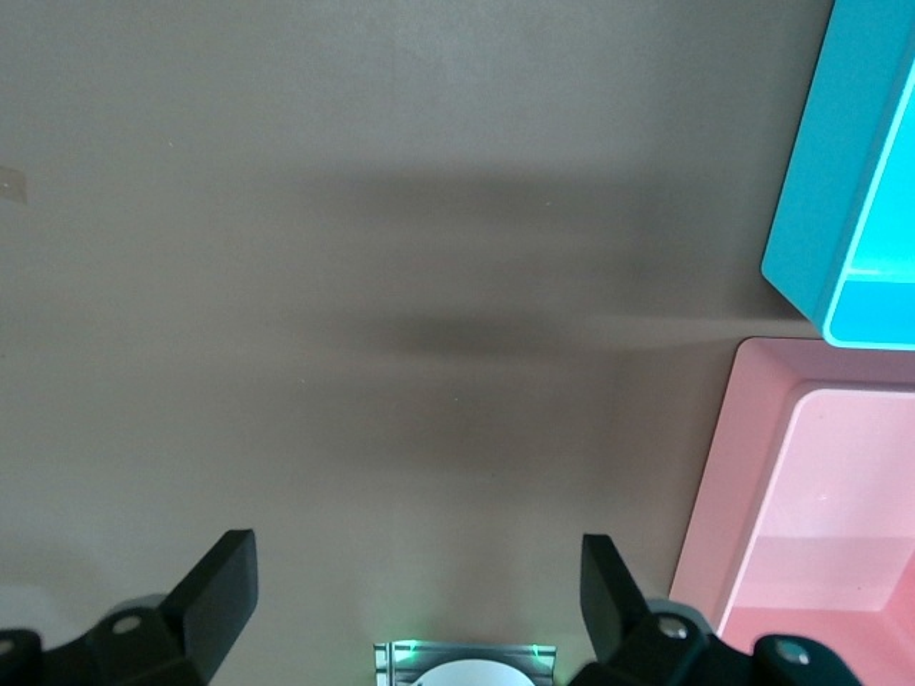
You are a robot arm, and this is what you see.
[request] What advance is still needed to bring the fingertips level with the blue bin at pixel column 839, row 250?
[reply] Still 0.157 m.
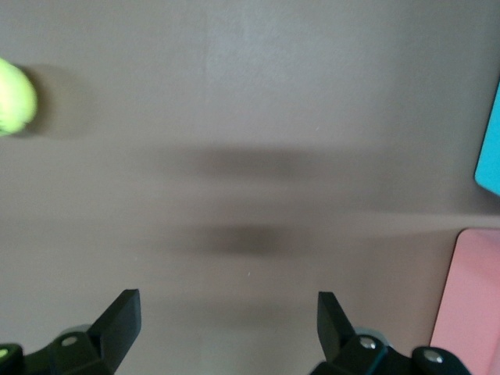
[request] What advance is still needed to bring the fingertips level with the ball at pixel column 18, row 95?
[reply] Still 0.111 m.
